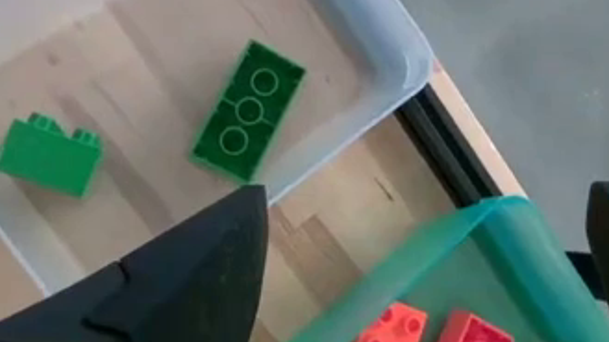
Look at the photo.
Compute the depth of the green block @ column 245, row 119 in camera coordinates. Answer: 0.288 m.
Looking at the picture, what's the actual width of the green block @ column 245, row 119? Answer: 0.030 m.
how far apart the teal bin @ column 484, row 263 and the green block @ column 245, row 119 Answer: 0.163 m.
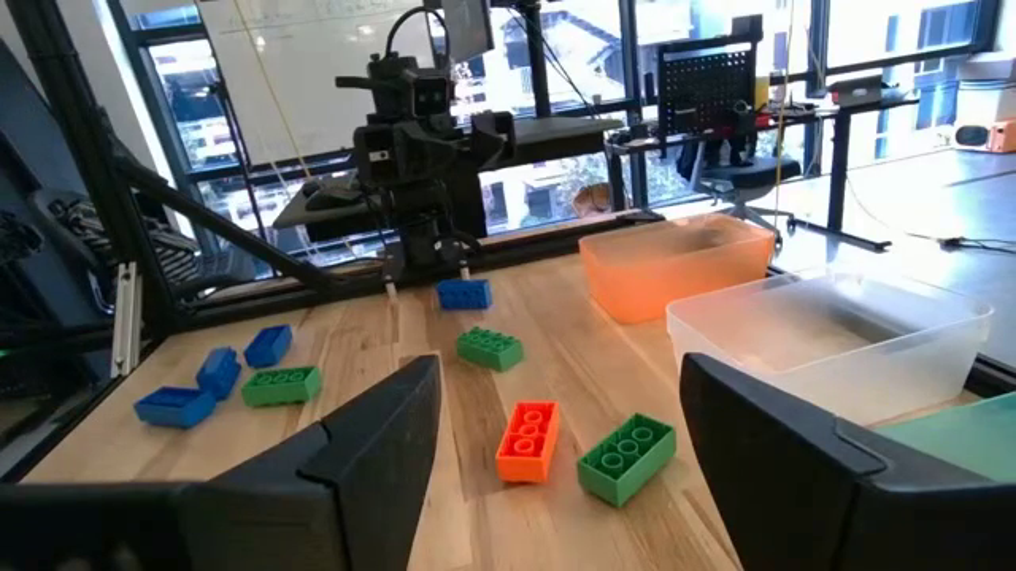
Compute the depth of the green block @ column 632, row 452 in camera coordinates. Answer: 0.325 m.
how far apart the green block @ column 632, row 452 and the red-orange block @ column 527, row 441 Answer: 0.071 m.
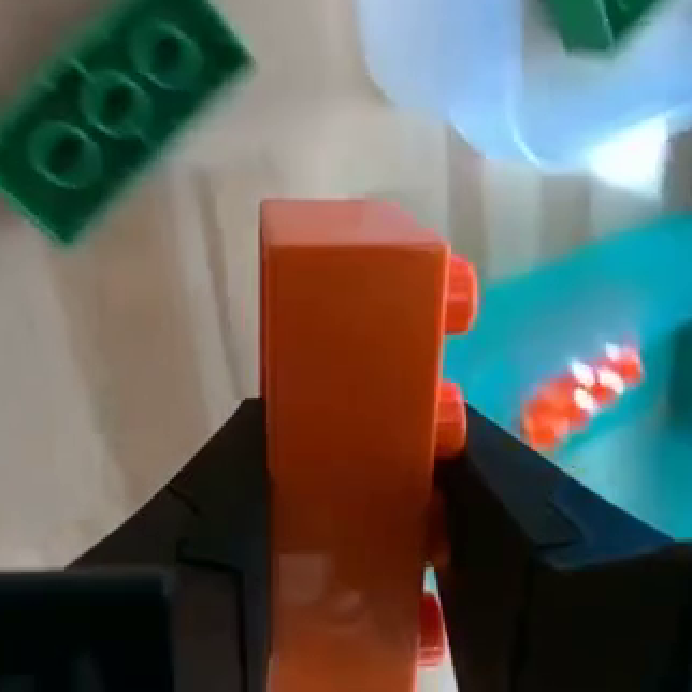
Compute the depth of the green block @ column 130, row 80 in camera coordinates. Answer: 0.156 m.
